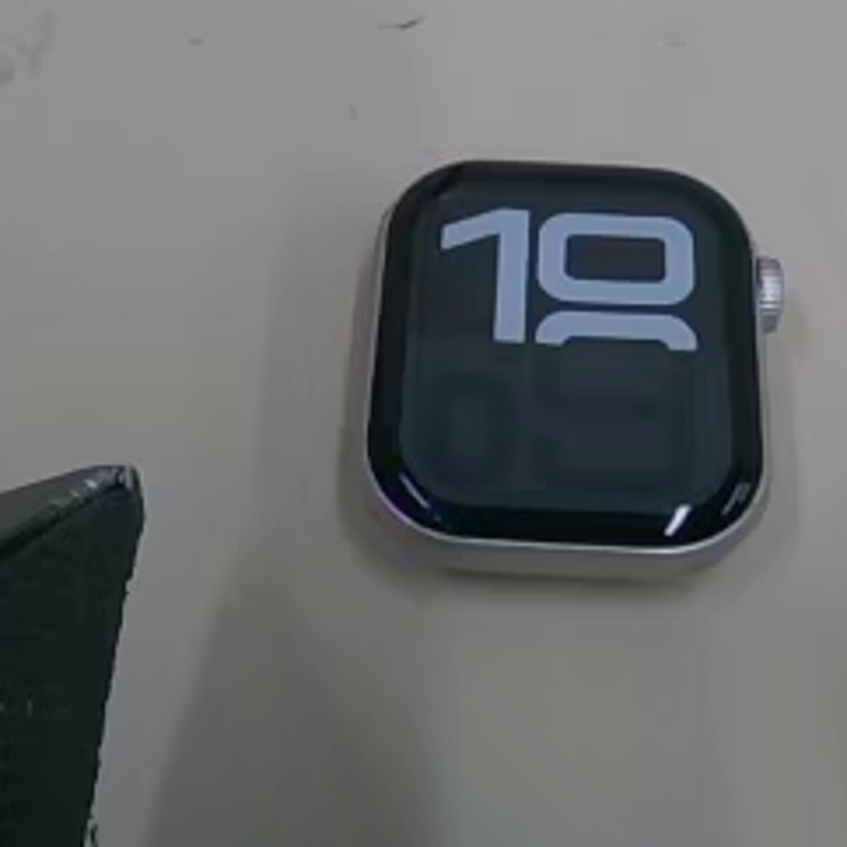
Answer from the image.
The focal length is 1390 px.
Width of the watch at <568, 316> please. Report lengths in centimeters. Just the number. 3.6
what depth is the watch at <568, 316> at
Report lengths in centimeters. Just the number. 12.6
